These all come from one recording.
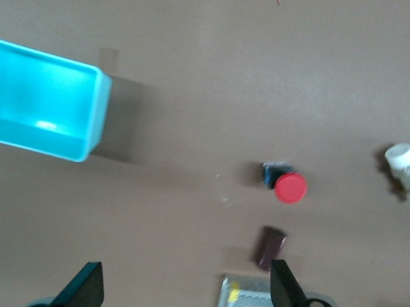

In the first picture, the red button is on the right.
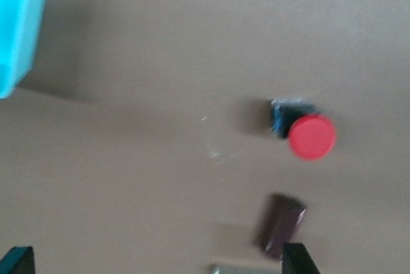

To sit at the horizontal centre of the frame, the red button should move left.
